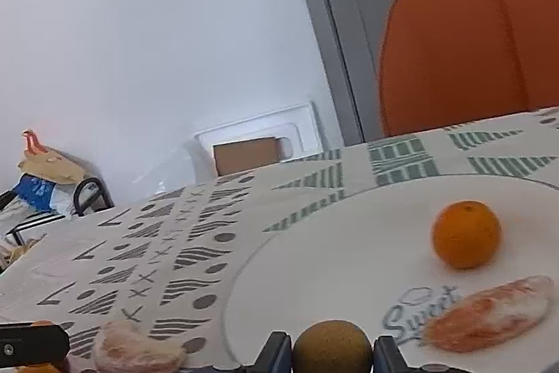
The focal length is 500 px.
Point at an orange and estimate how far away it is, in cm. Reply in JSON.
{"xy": [464, 235], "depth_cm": 28.0}
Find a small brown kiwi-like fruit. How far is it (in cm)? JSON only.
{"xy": [330, 353], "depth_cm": 12.5}
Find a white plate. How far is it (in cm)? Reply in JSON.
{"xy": [360, 262], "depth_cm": 31.7}
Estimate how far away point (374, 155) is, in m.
0.511
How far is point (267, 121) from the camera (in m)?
1.769
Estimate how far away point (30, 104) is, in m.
1.775
